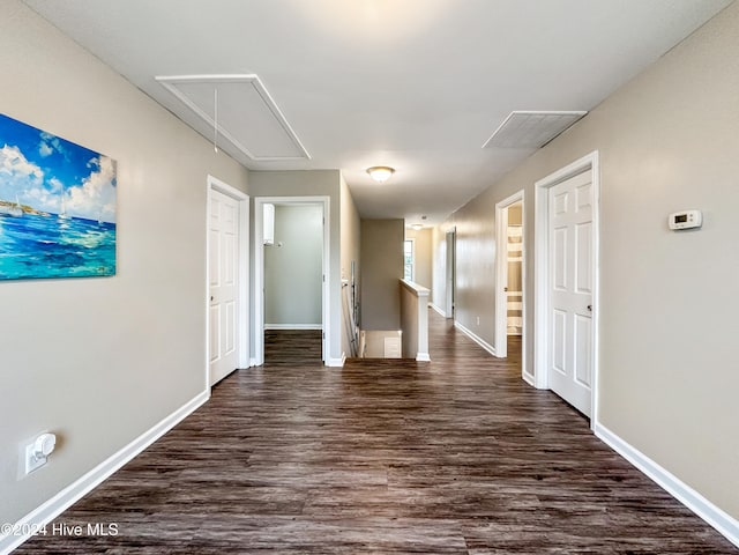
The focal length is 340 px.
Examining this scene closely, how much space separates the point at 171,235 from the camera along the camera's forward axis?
104 inches

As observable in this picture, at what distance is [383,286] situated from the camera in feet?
29.0

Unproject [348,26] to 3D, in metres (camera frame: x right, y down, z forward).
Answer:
(-0.11, -1.24, 1.67)

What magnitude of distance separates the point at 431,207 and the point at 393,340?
3.54 meters

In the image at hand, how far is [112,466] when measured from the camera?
2.04 m

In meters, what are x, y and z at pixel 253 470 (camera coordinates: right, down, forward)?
(-0.71, 1.18, 2.08)

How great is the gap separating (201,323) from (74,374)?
1288 mm

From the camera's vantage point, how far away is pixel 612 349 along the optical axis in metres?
2.36

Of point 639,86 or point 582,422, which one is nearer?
point 639,86

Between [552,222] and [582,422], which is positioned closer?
[582,422]

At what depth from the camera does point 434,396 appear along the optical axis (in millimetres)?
3283

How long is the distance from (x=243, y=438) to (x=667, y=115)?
133 inches

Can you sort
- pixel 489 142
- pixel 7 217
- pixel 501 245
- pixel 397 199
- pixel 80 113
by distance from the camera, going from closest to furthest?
pixel 7 217 < pixel 80 113 < pixel 489 142 < pixel 501 245 < pixel 397 199

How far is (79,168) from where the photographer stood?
179cm

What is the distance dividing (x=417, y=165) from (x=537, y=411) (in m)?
2.82

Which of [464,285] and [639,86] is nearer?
[639,86]

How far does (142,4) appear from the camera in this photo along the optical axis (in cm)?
154

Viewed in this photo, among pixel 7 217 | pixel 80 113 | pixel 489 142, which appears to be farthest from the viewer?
pixel 489 142

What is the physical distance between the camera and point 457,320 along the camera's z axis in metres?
7.10

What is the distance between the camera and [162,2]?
1530mm

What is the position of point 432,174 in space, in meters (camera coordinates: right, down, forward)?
(0.80, -1.32, 4.32)

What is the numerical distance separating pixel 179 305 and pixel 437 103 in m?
2.53

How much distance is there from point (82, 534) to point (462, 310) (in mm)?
6091
